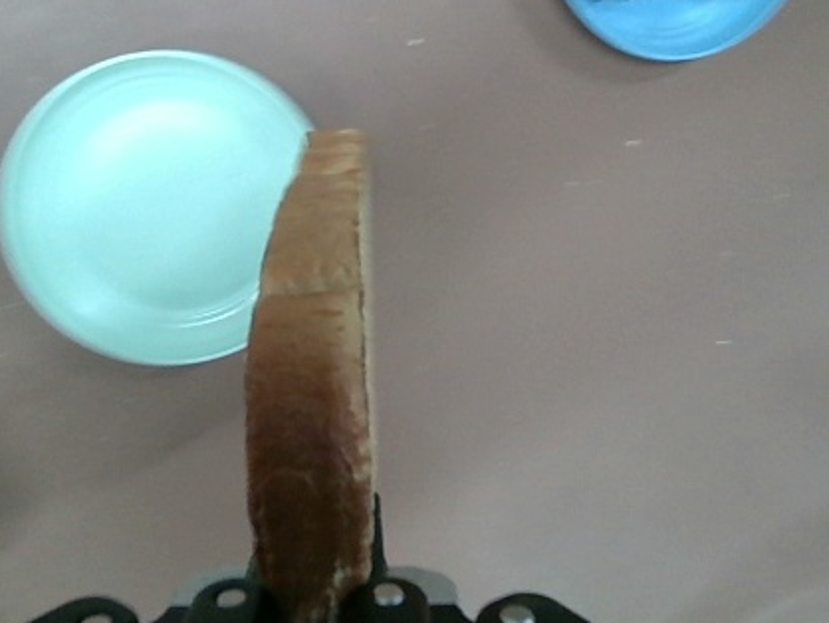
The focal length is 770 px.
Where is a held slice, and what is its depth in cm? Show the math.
Position in the image: (312, 395)
Edges: (247, 422), (374, 419)
Size in pixels = sqrt((374 - 247)^2 + (422 - 419)^2) = 127 px
Physical size ≈ 1.8 cm
Distance from the camera = focal length * physical size / size in pixels = 770 * 1.8 / 127 = 10.9 cm
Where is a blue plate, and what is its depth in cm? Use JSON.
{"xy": [689, 34], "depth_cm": 53.0}
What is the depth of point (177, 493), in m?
0.551
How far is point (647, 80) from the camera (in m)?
0.546
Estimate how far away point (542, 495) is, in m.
0.621
